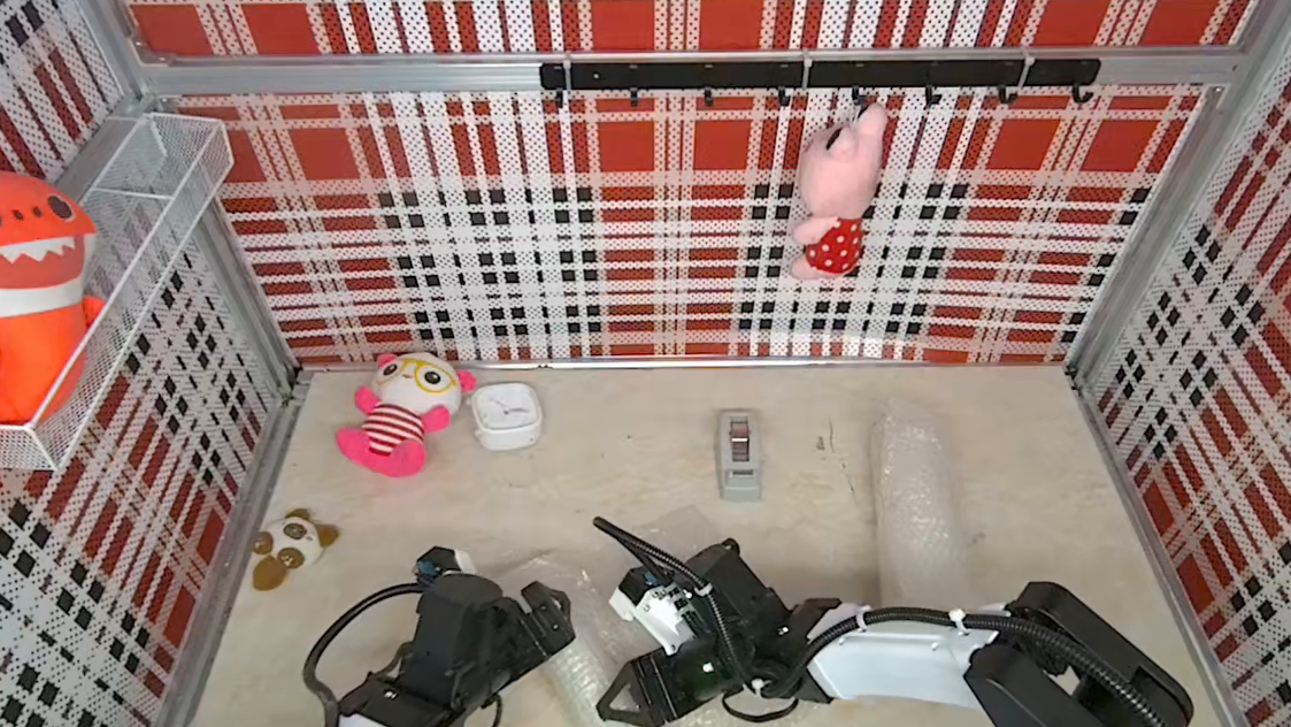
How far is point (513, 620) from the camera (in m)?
0.781
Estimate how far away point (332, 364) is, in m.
1.281
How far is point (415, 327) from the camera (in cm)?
124.0
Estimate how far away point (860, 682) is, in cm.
63.2
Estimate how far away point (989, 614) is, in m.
0.543
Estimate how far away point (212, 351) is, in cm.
110.2
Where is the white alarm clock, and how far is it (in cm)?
(508, 412), 114.1 cm
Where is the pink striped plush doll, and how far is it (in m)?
(412, 396), 1.118 m
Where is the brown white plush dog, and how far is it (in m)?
(294, 541), 1.013 m
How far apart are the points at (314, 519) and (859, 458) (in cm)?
71.6
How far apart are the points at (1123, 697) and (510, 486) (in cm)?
79.4
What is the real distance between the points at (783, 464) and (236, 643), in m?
0.702
